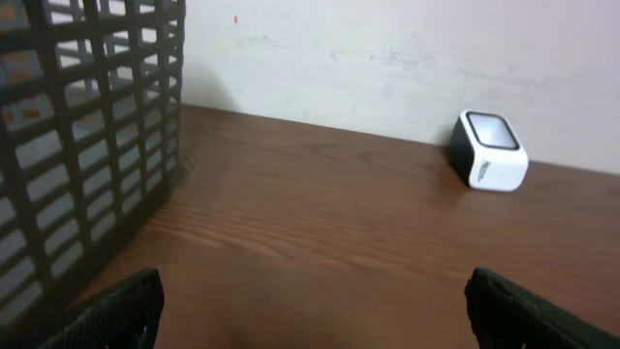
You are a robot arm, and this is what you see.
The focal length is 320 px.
Q: The grey lattice basket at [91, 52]: still ahead of the fingertips after they advance 300 mm in the direction they face? (Y/N)
A: N.
Q: What lateral offset separates the grey lattice basket from the gripper's fingertips? A rough figure will do.
A: Roughly 140 mm to the left for the grey lattice basket.
Q: For pointing straight at the grey lattice basket, is the needed shift up or down in the camera frame?
A: Up from the camera's view.
